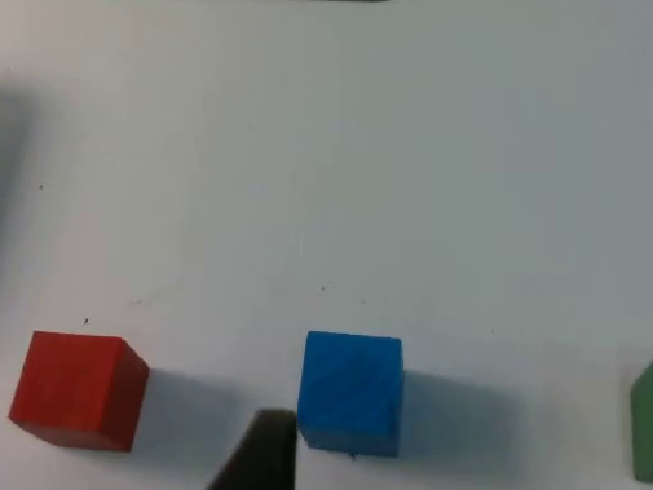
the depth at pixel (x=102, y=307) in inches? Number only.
19.0
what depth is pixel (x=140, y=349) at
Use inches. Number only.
18.3
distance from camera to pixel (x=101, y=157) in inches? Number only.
21.1
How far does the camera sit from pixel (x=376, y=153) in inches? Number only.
20.2
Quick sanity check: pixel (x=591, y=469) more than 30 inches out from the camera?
No.
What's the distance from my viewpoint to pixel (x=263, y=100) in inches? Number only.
21.4
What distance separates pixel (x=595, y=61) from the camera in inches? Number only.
20.8
